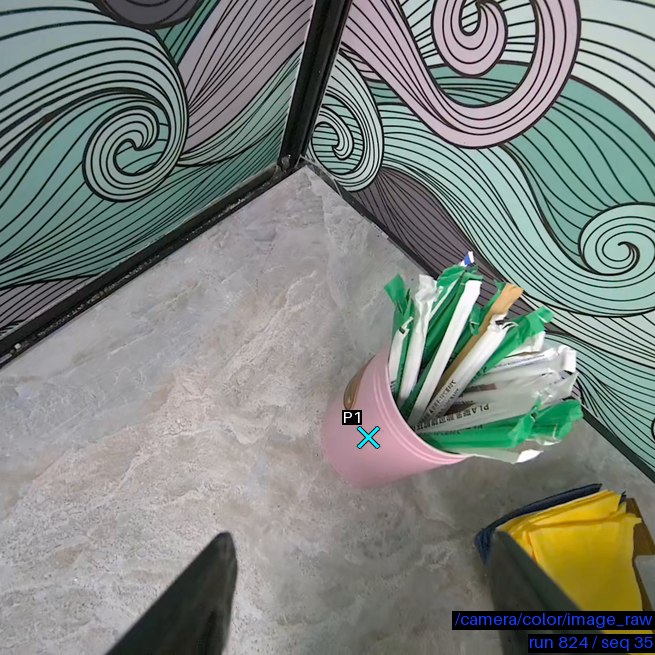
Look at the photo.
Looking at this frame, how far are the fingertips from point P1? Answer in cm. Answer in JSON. {"result_cm": 21.0}
